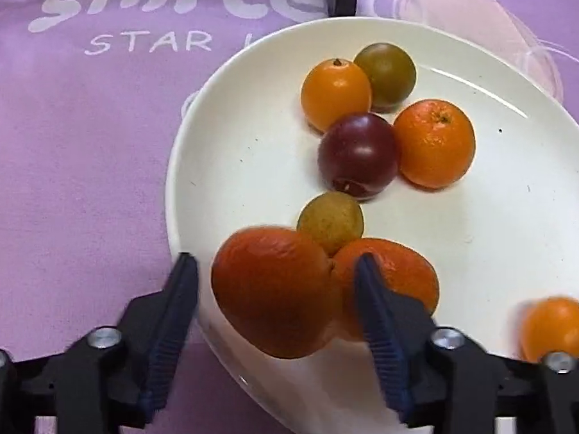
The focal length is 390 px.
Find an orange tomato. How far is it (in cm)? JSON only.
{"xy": [336, 90], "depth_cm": 18.9}
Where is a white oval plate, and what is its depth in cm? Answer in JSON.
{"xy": [535, 220], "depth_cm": 19.4}
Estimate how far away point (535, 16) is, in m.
0.324
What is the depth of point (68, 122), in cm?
20.3
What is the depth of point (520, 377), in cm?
6.5
